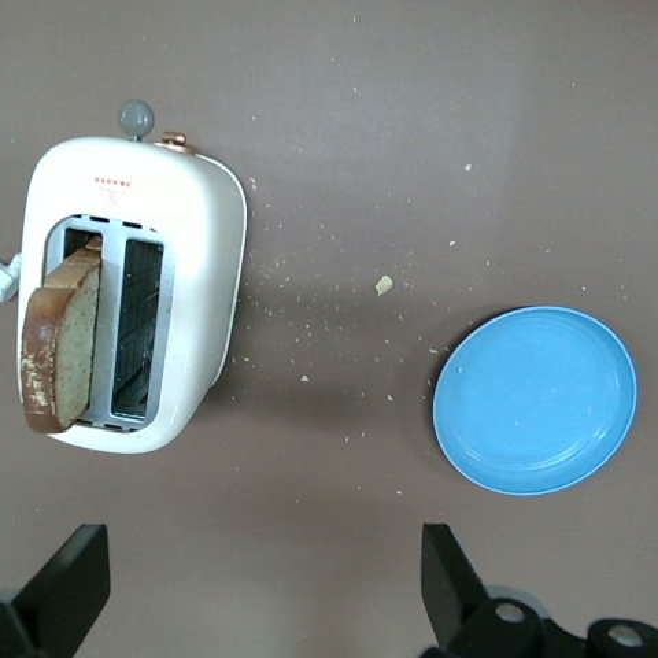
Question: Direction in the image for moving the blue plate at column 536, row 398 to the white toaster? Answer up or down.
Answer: up

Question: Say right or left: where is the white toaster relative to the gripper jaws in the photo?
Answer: left

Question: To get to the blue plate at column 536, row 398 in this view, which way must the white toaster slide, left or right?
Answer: right

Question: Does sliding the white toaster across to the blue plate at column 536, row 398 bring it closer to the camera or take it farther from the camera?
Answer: farther

